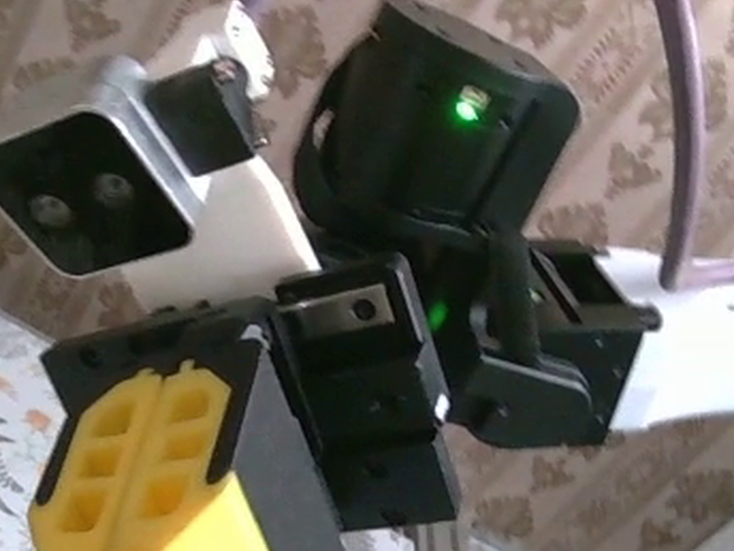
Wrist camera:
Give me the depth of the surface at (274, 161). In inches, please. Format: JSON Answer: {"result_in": 27.3}
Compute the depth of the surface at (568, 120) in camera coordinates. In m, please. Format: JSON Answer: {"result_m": 0.269}
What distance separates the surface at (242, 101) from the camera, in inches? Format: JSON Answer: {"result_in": 7.4}
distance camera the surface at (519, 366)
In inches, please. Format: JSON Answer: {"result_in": 11.1}
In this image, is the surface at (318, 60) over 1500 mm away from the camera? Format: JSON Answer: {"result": false}
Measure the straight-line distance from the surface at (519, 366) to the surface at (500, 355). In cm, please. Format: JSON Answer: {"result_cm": 0.8}
